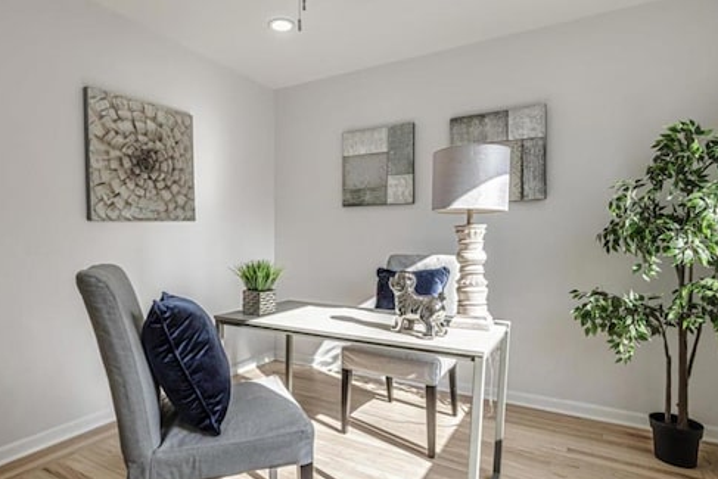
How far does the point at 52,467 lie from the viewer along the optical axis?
1929 millimetres

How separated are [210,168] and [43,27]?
1.31 meters

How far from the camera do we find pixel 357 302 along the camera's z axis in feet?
11.4

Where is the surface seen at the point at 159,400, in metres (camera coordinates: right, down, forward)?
(-0.71, 0.57, 1.49)

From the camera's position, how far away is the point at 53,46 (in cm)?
216

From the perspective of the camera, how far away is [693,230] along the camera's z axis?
2022 millimetres

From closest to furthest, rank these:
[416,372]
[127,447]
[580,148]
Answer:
[127,447], [416,372], [580,148]

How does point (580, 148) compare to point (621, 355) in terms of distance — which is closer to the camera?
point (621, 355)

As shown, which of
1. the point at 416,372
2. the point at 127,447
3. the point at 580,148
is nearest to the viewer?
the point at 127,447

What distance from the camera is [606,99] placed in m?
2.70

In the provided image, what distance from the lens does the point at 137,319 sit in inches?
57.2

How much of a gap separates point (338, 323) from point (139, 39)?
218cm

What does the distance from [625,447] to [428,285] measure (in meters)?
1.31

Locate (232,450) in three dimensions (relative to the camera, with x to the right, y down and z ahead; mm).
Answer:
(-402, 663, 1326)

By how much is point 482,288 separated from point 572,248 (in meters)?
1.16

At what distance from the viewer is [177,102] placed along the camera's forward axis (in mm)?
2887

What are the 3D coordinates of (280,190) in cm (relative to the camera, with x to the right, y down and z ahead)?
(-71, -43, 383)

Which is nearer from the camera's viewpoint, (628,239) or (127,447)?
(127,447)

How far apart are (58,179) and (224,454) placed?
178 cm

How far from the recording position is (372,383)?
10.5 feet

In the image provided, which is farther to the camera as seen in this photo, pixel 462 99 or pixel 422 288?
pixel 462 99

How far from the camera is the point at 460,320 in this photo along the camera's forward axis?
1.89 meters

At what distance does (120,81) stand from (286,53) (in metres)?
1.17
